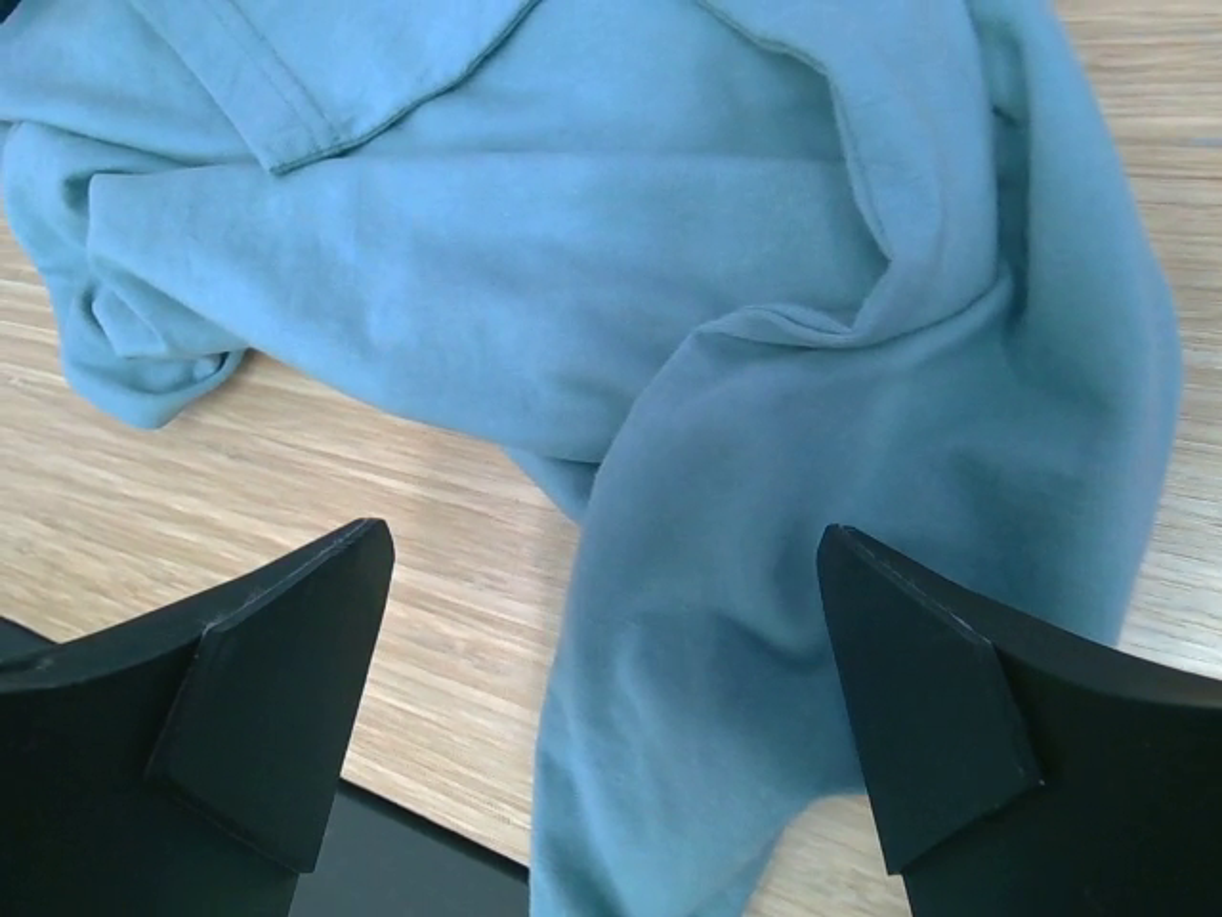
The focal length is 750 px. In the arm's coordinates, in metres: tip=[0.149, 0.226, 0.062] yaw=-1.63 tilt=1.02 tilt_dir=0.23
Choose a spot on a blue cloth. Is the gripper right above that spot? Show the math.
Blue cloth: pixel (770, 272)
Where the gripper would land: (623, 546)
Gap right in the picture ≈ 0.028 m
Gap up in the picture ≈ 0.061 m
Picture right, in the arm's axes = (cos(yaw), sin(yaw)) = (cos(-1.63), sin(-1.63)) = (-0.059, -0.998)
Picture up, in the arm's axes = (-sin(yaw), cos(yaw)) = (0.998, -0.059)
Move = gap right × picture right + gap up × picture up = 0.028 × (-0.059, -0.998) + 0.061 × (0.998, -0.059) = (0.059, -0.032) m
New position = tip + move = (0.149, 0.226) + (0.059, -0.032) = (0.208, 0.194) m
Distance to move = √(0.059² + (-0.032)²) = 0.067 m
Lined up (within 0.02 m)? 0.067 ≥ 0.02, so no
